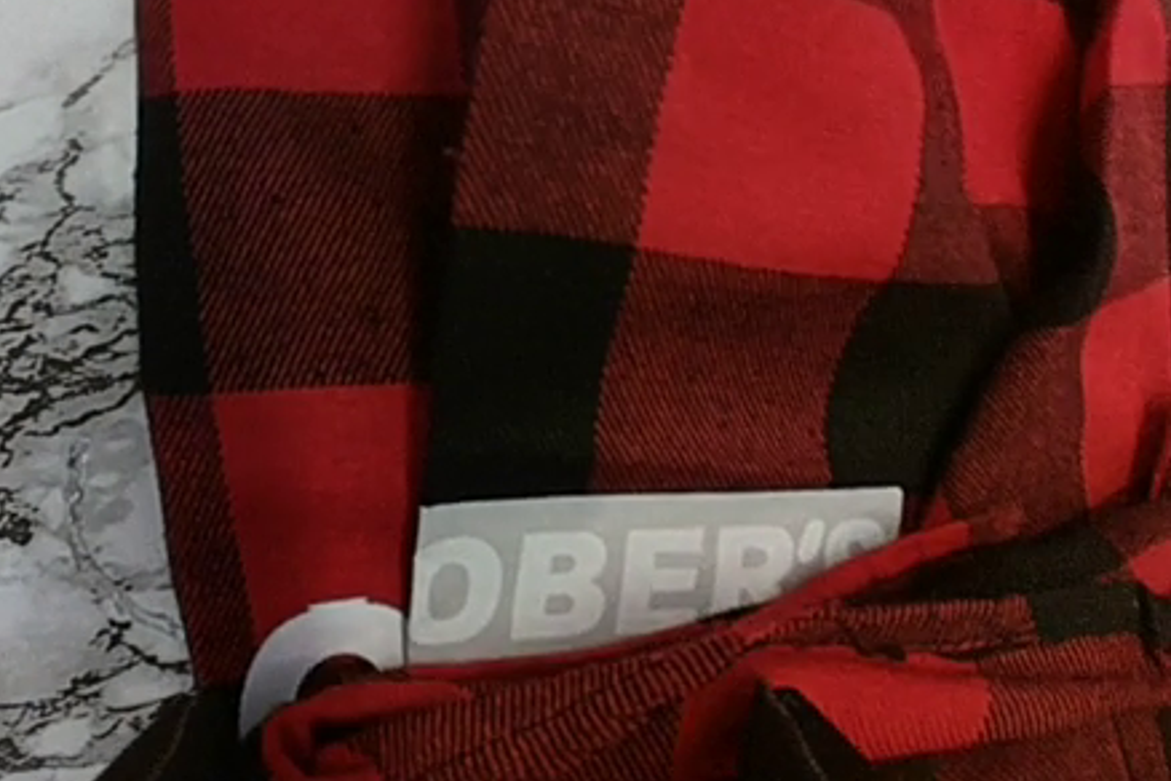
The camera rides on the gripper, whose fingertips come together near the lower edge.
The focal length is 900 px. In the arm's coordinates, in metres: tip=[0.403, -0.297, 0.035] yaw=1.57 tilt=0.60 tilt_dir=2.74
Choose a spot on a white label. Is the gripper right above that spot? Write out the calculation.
White label: pixel (528, 576)
Where the gripper would land: (485, 744)
Gap right in the picture ≈ 0.010 m
Gap up in the picture ≈ 0.016 m
Picture right, in the arm's axes = (cos(yaw), sin(yaw)) = (cos(1.57), sin(1.57)) = (0.001, 1.000)
Picture up, in the arm's axes = (-sin(yaw), cos(yaw)) = (-1.000, 0.001)
Move = gap right × picture right + gap up × picture up = 0.010 × (0.001, 1.000) + 0.016 × (-1.000, 0.001) = (-0.016, 0.010) m
New position = tip + move = (0.403, -0.297) + (-0.016, 0.010) = (0.387, -0.287) m
Distance to move = √((-0.016)² + 0.010²) = 0.019 m
Lined up (within 0.02 m)? 0.019 < 0.02, so yes
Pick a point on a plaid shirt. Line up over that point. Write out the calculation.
Plaid shirt: pixel (707, 49)
Where the gripper would land: (485, 744)
Gap right in the picture ≈ 0.024 m
Gap up in the picture ≈ 0.078 m
Picture right, in the arm's axes = (cos(yaw), sin(yaw)) = (cos(1.57), sin(1.57)) = (0.001, 1.000)
Picture up, in the arm's axes = (-sin(yaw), cos(yaw)) = (-1.000, 0.001)
Move = gap right × picture right + gap up × picture up = 0.024 × (0.001, 1.000) + 0.078 × (-1.000, 0.001) = (-0.078, 0.024) m
New position = tip + move = (0.403, -0.297) + (-0.078, 0.024) = (0.325, -0.273) m
Distance to move = √((-0.078)² + 0.024²) = 0.082 m
Lined up before moving (within 0.02 m)? 0.082 ≥ 0.02, so no
